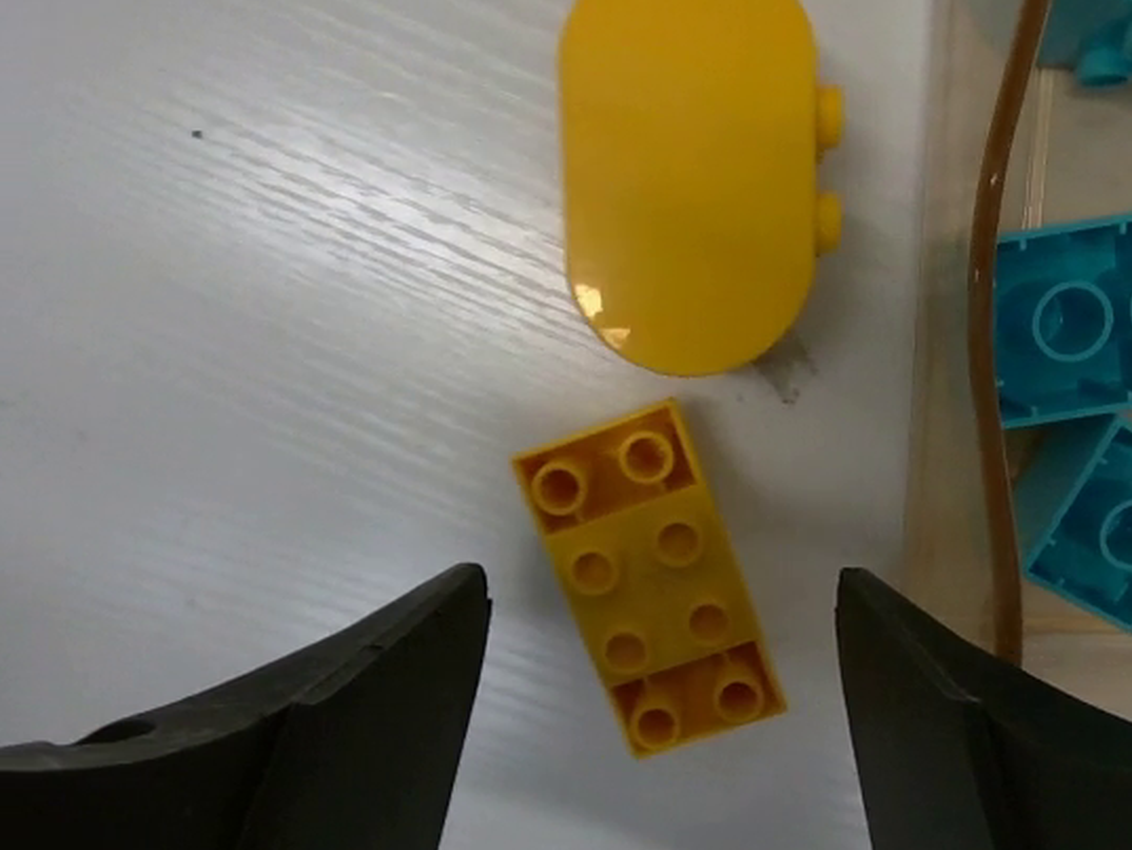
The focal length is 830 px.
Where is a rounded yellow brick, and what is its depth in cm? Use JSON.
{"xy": [690, 171], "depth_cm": 12.4}
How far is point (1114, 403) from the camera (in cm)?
13.4
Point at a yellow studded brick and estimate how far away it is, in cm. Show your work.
Position in the image: (648, 583)
Edge pixels: (593, 431), (710, 734)
Span in the image = √((710 − 593)² + (734 − 431)²) = 325 px
True span ≈ 6.1 cm
Depth = focal length × true span / span in the image = 830 × 6.1 / 325 = 15.6 cm
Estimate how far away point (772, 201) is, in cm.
12.5
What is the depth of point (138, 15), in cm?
14.6
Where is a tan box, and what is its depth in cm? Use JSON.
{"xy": [953, 422], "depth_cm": 16.2}
